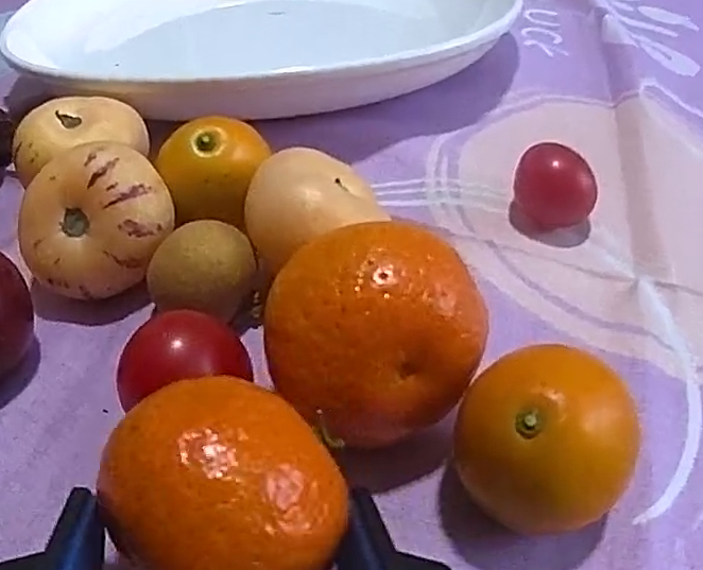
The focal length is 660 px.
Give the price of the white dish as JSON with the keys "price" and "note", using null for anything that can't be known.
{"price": null, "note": "The photo doesn't show what the dish cost, so I can't tell."}
What's nearer the camera in this picture, the red cherry tomato at x=184, y=355 or the smooth orange citrus at x=546, y=438? Answer in a sentence.
The smooth orange citrus is nearer the lens.
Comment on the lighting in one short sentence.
Light from above leaves bright highlights on the shiny fruit and soft shadows on the cloth.
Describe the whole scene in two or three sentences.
Assorted round produce in orange, red, brown and cream lies on a purple patterned cloth, with a white dish behind it. Most of the pieces are clustered together, while one red one sits apart on the right. Dark gripper fingers are visible at the bottom, on either side of an orange fruit.
Can you tell how far the lone cherry tomato at x=554, y=185 is from the camera? Answer in a sentence.
The lone cherry tomato at x=554, y=185 sits about 19.3 centimetres away.
If I drew a straight line from the surface at x=514, y=519 to the smooth orange citrus at x=546, y=438, how long would it be? Tell me briefly.
1.9 centimetres or so.
